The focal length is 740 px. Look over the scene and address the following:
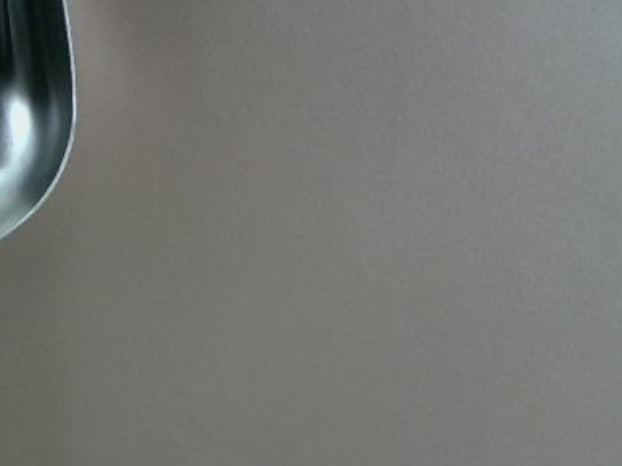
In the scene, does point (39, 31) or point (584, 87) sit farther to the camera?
point (584, 87)

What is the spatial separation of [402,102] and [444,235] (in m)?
0.06

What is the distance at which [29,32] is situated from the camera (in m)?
0.25

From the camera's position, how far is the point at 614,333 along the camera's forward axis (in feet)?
1.08

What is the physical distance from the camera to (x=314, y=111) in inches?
11.45

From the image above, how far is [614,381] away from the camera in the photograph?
0.33 metres

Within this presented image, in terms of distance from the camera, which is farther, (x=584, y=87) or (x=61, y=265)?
(x=584, y=87)

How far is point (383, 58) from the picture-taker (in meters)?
0.29

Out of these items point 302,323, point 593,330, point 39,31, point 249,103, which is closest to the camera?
point 39,31

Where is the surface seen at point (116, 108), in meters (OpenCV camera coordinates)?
(-0.074, -0.048, 0.278)

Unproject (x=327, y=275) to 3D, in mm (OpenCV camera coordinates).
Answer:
(6, 17, 304)

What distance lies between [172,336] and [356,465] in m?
0.10

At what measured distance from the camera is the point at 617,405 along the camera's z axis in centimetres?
33.7

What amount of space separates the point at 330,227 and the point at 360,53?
70mm

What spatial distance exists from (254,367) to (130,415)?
54 mm

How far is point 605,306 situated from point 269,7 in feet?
0.61

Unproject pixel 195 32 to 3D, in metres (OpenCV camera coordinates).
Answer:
(-0.044, -0.077, 0.277)

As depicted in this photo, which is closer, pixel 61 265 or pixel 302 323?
pixel 61 265

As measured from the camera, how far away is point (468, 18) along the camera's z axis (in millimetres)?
294

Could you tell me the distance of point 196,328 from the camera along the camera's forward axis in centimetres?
30.0

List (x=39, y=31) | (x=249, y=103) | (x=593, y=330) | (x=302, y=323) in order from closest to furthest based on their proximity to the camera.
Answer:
(x=39, y=31) → (x=249, y=103) → (x=302, y=323) → (x=593, y=330)

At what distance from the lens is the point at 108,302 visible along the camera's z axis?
292 millimetres

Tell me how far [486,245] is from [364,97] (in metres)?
0.08
